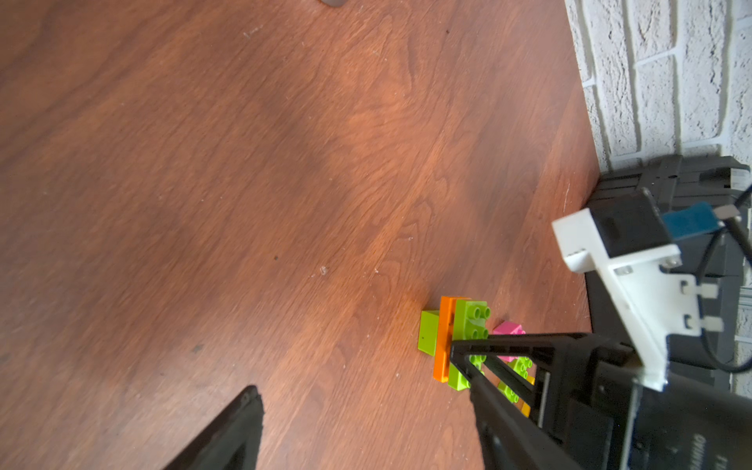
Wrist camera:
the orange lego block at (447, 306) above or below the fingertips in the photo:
Above.
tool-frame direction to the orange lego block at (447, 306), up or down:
Down.
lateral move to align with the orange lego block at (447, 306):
Right 2.5 in.
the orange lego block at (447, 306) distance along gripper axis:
4.3 in.
